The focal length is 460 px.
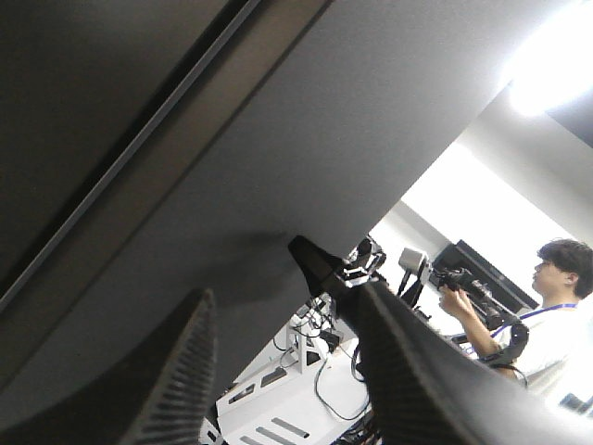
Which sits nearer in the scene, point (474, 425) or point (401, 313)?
point (474, 425)

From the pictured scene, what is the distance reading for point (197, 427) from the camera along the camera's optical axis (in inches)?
4.06

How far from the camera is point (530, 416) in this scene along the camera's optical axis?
0.063 metres

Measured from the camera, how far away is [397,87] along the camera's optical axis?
643 millimetres

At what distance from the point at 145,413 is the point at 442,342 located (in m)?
0.055

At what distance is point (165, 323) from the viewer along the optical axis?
0.317 feet

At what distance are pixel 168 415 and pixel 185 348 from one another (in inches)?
0.55

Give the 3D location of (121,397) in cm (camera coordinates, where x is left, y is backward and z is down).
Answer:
(2.5, -7.1, 3.0)

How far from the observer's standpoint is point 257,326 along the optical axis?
810 millimetres

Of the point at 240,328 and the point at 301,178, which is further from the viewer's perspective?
the point at 240,328

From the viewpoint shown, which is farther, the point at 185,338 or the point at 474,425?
the point at 185,338

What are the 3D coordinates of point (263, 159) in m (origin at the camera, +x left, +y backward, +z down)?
(0.023, -0.510, -0.049)

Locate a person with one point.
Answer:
(548,314)

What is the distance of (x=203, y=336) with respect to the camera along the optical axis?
0.346 feet

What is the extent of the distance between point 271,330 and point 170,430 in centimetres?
81.7

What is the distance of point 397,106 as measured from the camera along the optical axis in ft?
2.255

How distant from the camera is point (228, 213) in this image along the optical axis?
20.53 inches

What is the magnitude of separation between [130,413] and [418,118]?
0.774m
